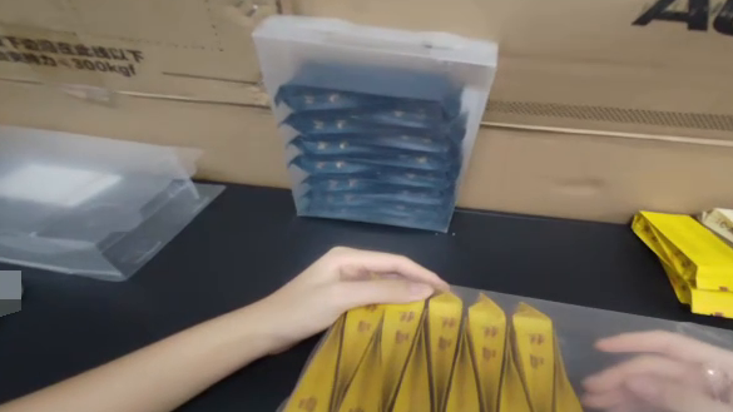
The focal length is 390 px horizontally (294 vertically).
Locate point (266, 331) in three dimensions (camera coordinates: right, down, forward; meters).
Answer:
(-0.054, 0.094, 0.239)

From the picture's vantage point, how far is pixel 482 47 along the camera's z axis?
0.231 meters

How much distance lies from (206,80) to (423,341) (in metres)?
0.320

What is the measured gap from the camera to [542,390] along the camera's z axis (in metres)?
0.194

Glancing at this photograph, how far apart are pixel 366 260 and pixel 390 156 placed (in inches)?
4.29

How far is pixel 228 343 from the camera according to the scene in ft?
0.769

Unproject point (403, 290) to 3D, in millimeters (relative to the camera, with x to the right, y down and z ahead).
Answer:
(25, 69, 244)

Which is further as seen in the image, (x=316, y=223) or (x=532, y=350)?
(x=316, y=223)

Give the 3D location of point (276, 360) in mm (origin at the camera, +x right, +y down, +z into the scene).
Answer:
(-55, 132, 272)

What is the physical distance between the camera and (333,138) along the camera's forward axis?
0.308 m

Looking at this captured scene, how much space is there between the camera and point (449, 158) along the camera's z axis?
29.2 centimetres

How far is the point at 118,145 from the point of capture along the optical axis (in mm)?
407

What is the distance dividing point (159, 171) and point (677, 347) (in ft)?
1.414

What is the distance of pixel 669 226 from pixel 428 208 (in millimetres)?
238

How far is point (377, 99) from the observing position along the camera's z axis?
26.7 centimetres

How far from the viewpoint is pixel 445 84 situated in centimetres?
24.8

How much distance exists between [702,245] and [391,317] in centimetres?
29.6

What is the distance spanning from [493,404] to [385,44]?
0.893ft

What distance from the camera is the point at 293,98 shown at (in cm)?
28.1
